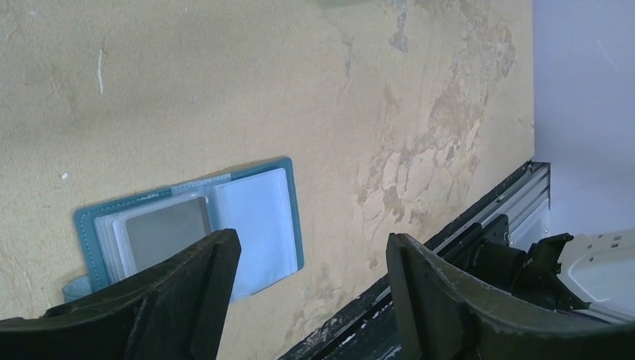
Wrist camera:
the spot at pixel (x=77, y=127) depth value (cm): 21.8
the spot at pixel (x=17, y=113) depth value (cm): 20.0
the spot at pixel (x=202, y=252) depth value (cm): 11.2
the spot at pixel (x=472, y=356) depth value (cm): 6.5
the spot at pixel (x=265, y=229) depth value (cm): 29.6
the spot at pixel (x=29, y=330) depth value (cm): 4.8
